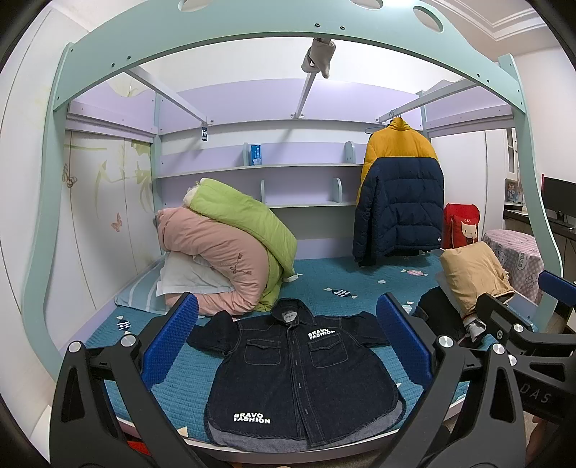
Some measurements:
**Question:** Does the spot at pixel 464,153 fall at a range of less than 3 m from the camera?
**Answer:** Yes

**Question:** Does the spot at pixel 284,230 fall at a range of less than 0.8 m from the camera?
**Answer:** No

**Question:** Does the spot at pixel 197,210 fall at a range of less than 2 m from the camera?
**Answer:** Yes

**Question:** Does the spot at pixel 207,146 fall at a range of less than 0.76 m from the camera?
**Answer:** No

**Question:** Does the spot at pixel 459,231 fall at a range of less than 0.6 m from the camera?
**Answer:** No

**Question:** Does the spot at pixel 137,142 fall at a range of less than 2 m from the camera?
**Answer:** Yes

